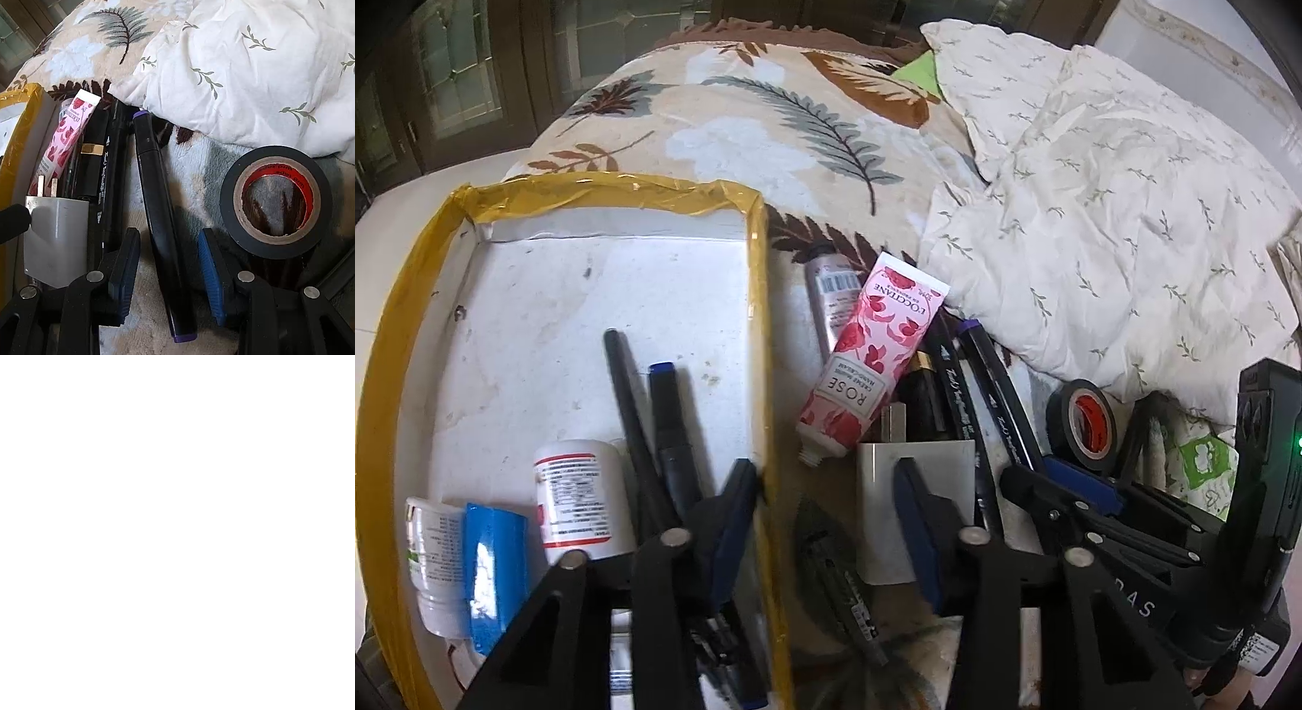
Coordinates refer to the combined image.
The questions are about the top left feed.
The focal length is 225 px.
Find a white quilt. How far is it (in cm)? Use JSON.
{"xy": [297, 35], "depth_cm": 8.5}
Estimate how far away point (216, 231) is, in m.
0.120
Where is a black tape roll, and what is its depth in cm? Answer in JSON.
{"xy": [277, 203], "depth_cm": 11.4}
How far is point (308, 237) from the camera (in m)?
0.089
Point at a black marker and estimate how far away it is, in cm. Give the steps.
Pixel: (159, 213)
Edge pixels: (149, 229), (174, 224)
Span in pixels = √((174 - 149)² + (229 - 224)²) = 25 px
Physical span ≈ 1.3 cm
Distance = focal length · physical span / span in pixels = 225 · 1.3 / 25 = 11.7 cm
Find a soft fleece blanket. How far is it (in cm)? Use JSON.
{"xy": [104, 39], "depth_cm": 23.9}
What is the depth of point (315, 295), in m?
0.065
